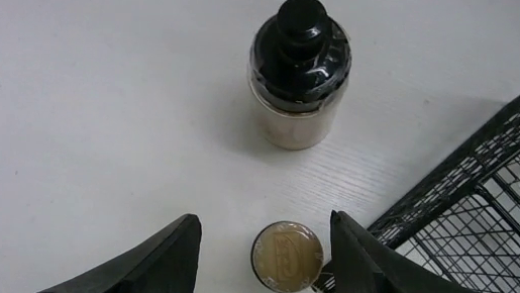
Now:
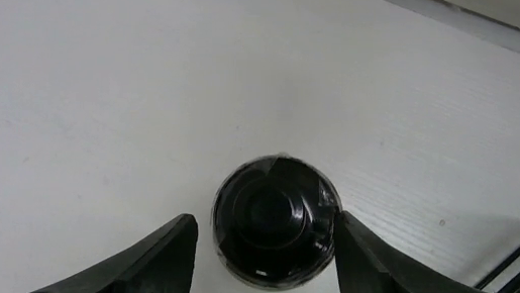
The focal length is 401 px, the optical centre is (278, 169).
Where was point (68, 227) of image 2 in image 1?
[112, 116]
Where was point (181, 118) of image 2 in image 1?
[204, 26]
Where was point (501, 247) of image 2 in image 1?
[473, 120]
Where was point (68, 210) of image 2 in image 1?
[111, 102]
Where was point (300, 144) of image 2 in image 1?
hidden
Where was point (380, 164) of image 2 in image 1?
[373, 58]
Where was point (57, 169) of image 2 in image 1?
[100, 70]
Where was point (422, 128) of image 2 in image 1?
[407, 30]
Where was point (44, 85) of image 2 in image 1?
[84, 2]
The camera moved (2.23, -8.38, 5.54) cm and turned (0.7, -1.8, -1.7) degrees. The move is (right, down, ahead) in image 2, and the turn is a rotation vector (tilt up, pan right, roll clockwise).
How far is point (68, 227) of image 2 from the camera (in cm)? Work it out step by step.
Match in image 1: (112, 116)
Lens distortion: small
Corrected for the turn = (112, 116) rotated by (-0.7, 1.8, 1.7) degrees = (128, 117)
Disparity in y = 117 - 227 = -110 px
Pixels from centre = 117 - 169 = -52 px
Depth = (focal length * move down - pixels from centre * move ahead) / disparity = (401 * (-8.38) - (-52) * 5.54) / (-110) = (-3360.38 - (-288.08)) / (-110) = -3072.3 / (-110) = 27.9 cm
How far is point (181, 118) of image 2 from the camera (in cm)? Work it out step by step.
Match in image 1: (204, 26)
Lens distortion: small
Corrected for the turn = (204, 26) rotated by (-0.7, 1.8, 1.7) degrees = (221, 30)
Disparity in y = 30 - 118 = -88 px
Pixels from centre = 30 - 169 = -139 px
Depth = (focal length * move down - pixels from centre * move ahead) / disparity = (401 * (-8.38) - (-139) * 5.54) / (-88) = (-3360.38 - (-770.06)) / (-88) = -2590.32 / (-88) = 29.4 cm
